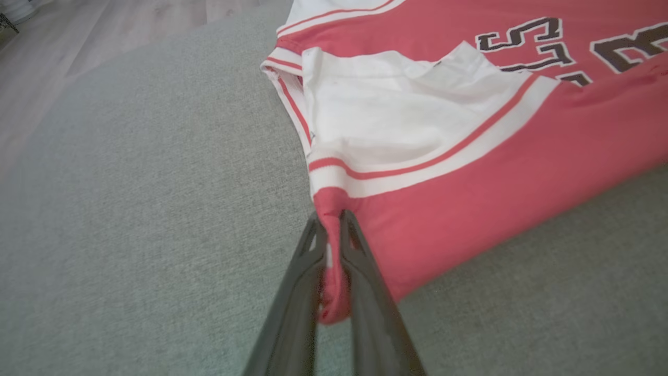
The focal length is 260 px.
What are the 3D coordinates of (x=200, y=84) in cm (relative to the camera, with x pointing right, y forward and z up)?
(-11.1, 21.1, 9.7)

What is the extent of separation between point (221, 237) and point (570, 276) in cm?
16.8

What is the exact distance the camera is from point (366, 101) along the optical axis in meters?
0.16

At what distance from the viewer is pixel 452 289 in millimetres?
112

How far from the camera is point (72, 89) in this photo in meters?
0.28

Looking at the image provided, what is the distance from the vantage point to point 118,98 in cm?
23.1

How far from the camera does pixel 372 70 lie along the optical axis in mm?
169

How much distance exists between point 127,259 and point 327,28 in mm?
213

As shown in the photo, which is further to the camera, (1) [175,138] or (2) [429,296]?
(1) [175,138]

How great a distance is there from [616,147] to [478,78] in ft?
0.26

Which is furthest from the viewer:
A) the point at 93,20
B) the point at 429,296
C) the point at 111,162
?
the point at 93,20

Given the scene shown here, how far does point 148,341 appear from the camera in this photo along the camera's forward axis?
0.387 ft

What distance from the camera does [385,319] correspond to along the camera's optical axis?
6.1cm

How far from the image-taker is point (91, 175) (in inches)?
7.04

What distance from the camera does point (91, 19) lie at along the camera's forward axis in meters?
1.52

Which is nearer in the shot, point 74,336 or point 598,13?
point 74,336

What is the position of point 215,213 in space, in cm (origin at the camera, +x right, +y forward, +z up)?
(-6.6, 14.4, -0.8)

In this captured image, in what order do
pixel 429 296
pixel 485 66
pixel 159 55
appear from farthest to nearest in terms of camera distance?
pixel 159 55 > pixel 485 66 > pixel 429 296

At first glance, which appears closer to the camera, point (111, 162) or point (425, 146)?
point (425, 146)

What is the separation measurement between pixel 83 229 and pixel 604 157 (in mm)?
289

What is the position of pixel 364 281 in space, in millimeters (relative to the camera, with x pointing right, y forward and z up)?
(8, 71, -23)

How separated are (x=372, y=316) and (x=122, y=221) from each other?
16.4 centimetres

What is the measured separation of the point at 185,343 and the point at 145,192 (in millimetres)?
97
